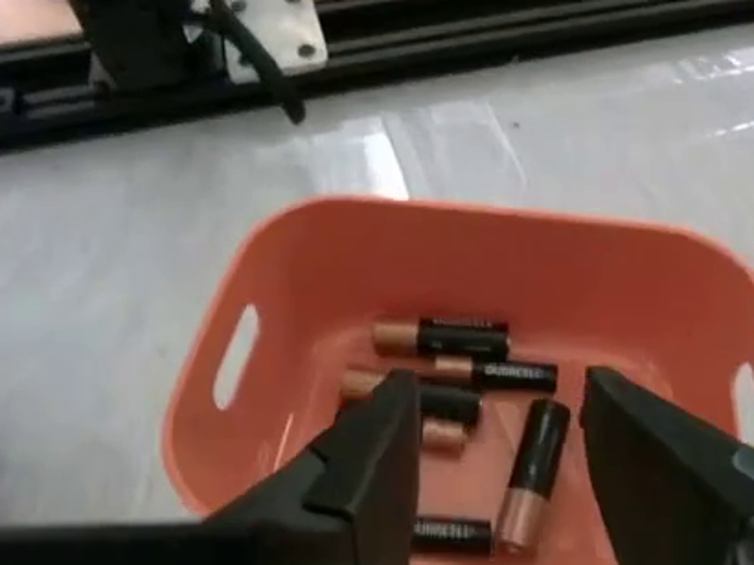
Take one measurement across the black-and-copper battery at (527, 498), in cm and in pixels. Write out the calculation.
Real size ≈ 4.9 cm
Endpoints: (512, 553), (554, 402)
Size in pixels = √((554 − 512)² + (553 − 402)²) = 157 px
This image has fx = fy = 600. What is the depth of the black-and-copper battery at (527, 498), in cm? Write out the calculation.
Distance from the camera = focal length × real size ÷ size in pixels = 600 × 4.9 ÷ 157 = 18.7 cm
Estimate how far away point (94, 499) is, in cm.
19.6
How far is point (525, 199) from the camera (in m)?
0.274
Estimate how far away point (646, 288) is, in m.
0.201
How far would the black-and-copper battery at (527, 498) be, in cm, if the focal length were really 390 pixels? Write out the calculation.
Distance from the camera = focal length × real size ÷ size in pixels = 390 × 4.9 ÷ 157 = 12.2 cm
